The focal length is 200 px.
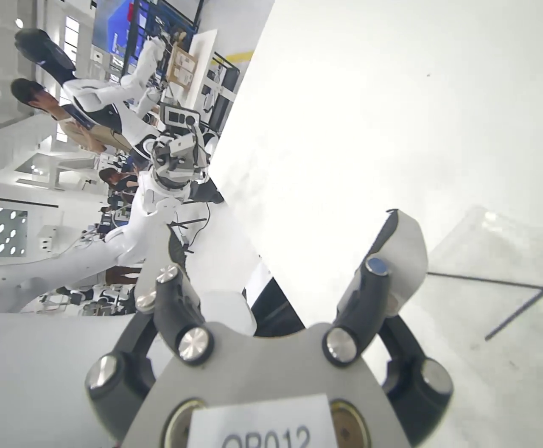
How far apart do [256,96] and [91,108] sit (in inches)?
53.99

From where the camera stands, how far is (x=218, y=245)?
2.063 m

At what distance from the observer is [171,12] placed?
334.4 centimetres

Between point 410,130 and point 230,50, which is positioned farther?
point 230,50

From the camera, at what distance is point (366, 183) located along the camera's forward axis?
0.855 ft

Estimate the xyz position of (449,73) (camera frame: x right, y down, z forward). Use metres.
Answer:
(0.190, -0.152, 0.210)

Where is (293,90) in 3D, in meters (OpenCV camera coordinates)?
(0.040, -0.261, 0.411)

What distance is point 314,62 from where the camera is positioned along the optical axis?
0.373 metres

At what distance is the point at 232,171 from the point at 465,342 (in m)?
0.544

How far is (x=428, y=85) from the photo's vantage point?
22.3 cm

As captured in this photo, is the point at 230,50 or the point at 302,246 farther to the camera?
the point at 230,50

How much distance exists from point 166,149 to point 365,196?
29.8 cm

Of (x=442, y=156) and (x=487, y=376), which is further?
(x=442, y=156)

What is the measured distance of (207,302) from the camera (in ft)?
1.618

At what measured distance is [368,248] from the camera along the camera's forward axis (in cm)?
24.2

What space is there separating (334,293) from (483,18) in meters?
0.345

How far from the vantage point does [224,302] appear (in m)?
0.518

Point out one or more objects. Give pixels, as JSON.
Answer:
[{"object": "clear plastic sheet", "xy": [480, 237]}]
